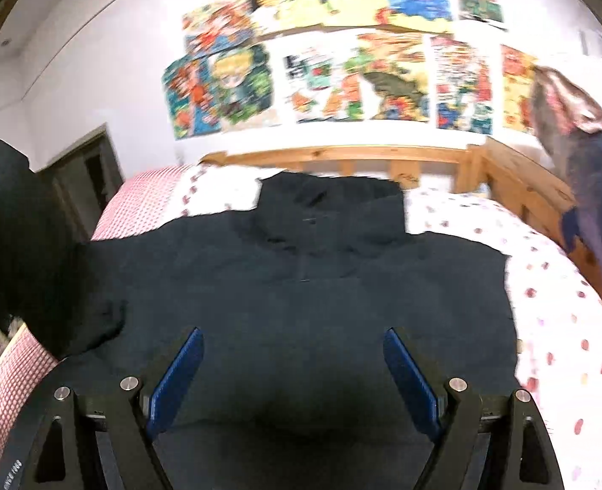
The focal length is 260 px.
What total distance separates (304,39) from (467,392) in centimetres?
105.0

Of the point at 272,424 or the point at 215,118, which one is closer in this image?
the point at 272,424

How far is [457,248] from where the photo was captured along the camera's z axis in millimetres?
332

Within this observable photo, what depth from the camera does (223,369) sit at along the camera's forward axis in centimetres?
22.1

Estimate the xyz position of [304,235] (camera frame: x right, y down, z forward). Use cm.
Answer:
(0.5, -1.4, 37.0)

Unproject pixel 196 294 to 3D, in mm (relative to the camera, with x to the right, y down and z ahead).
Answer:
(-130, 60, 303)

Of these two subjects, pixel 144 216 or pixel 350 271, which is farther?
pixel 144 216

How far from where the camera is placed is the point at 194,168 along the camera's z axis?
0.515 metres

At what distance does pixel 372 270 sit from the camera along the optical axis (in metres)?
0.326

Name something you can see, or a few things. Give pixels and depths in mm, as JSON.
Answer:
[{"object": "large dark navy padded jacket", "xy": [310, 279], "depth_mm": 324}, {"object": "wooden headboard", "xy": [332, 160], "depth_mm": 964}, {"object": "dark doorway", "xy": [90, 173], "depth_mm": 1297}]

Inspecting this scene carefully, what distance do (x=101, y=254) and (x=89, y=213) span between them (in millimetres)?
1675

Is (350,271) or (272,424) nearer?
(272,424)

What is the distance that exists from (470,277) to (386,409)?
20.2 centimetres

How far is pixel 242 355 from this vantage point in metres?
0.234

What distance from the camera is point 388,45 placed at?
0.702 m

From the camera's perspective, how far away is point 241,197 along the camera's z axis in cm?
48.4

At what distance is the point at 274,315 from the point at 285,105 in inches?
34.81

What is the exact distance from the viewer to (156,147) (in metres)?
1.090
